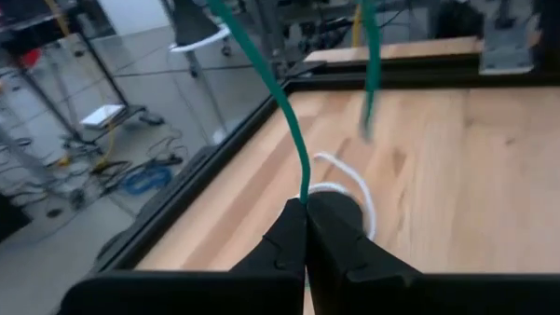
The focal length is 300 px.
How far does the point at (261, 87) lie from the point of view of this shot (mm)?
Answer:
2529 mm
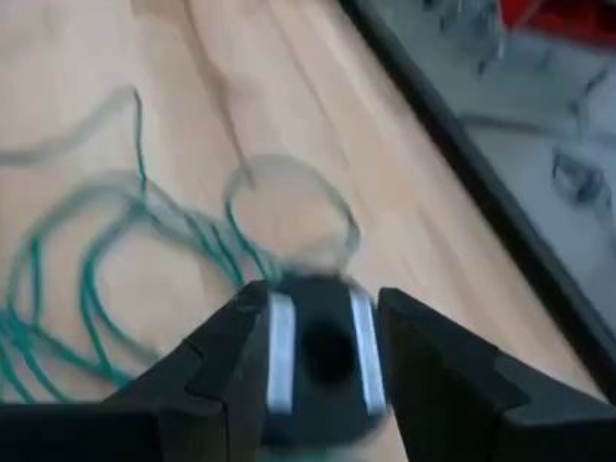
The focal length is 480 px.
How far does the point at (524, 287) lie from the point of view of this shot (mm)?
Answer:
332 mm
